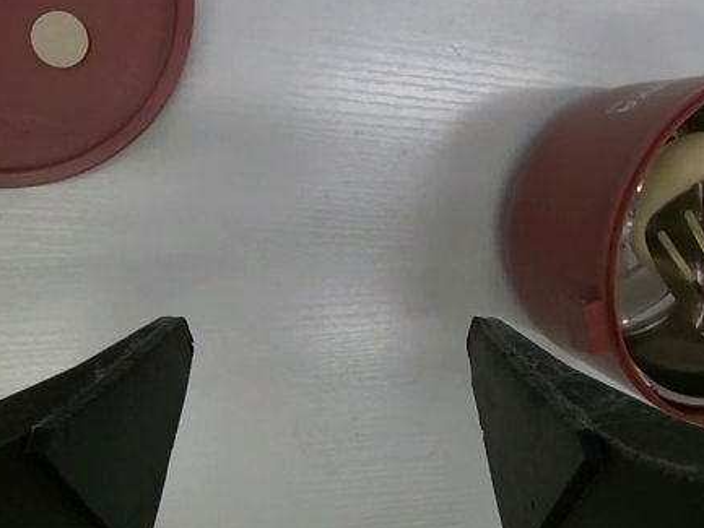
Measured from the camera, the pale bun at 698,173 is 24.8 centimetres away.
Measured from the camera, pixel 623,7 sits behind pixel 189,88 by 4.6 centimetres.
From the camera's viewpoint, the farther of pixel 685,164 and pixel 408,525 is pixel 408,525.
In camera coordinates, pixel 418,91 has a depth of 29.5 centimetres.
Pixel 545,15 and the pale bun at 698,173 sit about 11.0 centimetres from each other.
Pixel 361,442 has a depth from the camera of 32.5 centimetres.
